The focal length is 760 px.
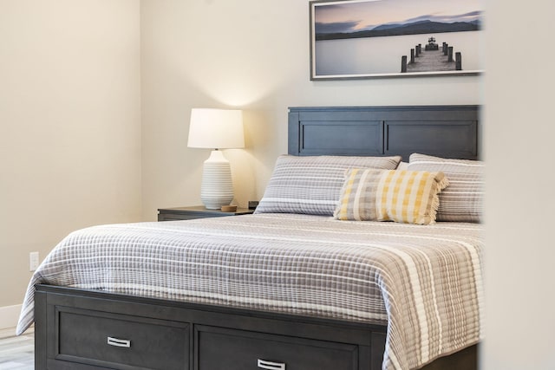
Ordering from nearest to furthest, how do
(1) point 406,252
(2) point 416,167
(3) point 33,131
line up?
(1) point 406,252 < (2) point 416,167 < (3) point 33,131

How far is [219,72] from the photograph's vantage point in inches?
203

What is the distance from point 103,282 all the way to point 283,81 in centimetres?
222

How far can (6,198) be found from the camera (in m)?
4.53

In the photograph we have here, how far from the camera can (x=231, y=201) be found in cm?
509

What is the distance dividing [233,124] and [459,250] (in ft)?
7.49

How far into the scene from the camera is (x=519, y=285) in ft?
1.19

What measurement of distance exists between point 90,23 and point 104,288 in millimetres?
2564

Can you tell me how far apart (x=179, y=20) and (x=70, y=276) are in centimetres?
264

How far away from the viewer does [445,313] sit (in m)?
2.63

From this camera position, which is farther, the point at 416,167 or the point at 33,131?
the point at 33,131

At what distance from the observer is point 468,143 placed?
417 cm

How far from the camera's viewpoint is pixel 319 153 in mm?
4672

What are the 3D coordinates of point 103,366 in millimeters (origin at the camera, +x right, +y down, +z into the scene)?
(-708, 738, 3094)

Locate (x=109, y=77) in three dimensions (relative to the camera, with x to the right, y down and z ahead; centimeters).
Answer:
(-116, -74, 525)

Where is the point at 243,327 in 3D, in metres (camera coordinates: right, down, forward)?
(-0.12, 0.51, 2.73)

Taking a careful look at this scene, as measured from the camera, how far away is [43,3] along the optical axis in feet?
15.6

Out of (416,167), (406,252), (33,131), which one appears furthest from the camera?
(33,131)

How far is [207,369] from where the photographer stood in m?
2.84

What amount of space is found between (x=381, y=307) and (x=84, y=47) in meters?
3.36

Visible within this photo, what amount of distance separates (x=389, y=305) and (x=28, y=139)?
3.04m

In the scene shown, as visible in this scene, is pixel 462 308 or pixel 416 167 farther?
pixel 416 167
